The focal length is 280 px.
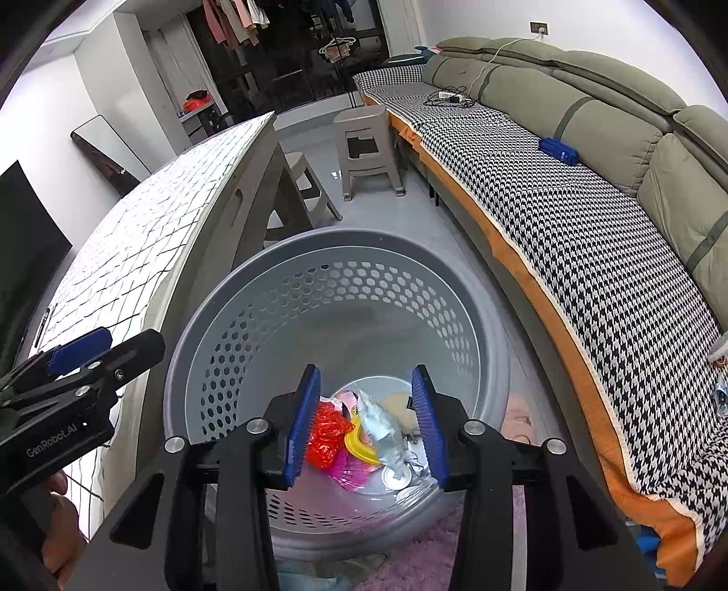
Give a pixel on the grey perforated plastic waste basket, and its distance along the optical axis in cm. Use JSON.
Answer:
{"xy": [255, 318], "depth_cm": 28.2}

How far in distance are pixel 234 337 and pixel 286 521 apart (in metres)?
0.185

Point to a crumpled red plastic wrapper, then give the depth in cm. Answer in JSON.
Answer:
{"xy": [326, 432], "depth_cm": 33.0}

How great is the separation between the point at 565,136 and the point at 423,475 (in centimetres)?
122.3

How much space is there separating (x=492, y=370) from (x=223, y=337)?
9.45 inches

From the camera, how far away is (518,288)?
703 millimetres

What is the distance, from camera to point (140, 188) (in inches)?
27.33

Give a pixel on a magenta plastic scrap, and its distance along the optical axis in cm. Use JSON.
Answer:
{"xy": [350, 473], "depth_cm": 32.5}

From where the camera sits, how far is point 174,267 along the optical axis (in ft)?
0.806

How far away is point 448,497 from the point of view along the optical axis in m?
0.108

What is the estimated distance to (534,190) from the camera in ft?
2.048

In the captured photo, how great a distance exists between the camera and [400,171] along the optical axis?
5.422ft

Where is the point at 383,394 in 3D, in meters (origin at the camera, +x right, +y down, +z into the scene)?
(0.027, 0.127, 0.411)

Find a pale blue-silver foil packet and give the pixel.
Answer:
(382, 432)

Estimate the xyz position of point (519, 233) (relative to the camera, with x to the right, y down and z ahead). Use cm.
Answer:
(37.0, -18.6, 58.1)

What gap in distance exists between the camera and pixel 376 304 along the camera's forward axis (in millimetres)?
302

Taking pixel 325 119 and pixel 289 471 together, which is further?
pixel 325 119

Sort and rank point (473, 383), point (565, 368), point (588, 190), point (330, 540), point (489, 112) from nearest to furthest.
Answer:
point (330, 540) < point (473, 383) < point (565, 368) < point (588, 190) < point (489, 112)

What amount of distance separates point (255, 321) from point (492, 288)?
90.8 cm

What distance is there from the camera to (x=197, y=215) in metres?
0.310

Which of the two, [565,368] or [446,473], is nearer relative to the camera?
[446,473]
